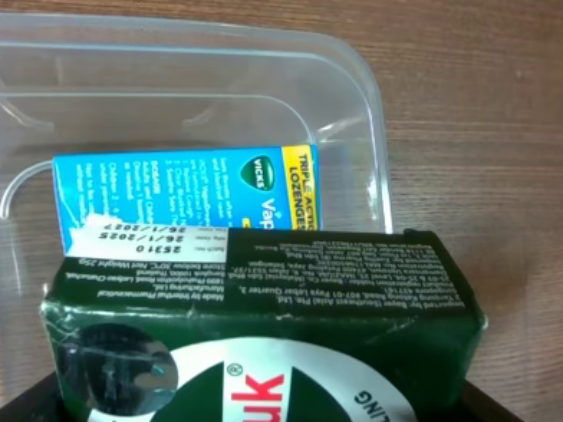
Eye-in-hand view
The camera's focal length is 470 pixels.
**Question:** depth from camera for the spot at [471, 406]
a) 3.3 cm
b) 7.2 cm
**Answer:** b

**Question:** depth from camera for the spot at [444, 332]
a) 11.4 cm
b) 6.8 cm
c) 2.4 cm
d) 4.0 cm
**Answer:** b

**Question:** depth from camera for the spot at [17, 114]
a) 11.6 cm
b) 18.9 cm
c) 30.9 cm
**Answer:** b

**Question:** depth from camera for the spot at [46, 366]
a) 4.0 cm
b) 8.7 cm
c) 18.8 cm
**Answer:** c

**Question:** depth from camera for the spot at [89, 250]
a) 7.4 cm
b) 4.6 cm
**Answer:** a

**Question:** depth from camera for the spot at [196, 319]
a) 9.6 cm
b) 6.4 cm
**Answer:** b

